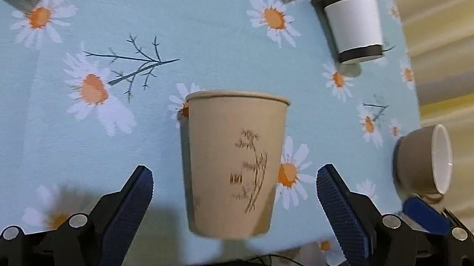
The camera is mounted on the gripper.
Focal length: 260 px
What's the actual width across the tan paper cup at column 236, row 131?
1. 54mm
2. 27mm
1.

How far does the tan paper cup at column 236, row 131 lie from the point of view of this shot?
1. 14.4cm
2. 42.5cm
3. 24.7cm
1.

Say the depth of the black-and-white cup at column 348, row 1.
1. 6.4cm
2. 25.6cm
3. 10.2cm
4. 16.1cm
2.

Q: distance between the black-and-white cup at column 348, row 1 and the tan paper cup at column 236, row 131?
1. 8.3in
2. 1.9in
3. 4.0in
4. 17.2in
1.

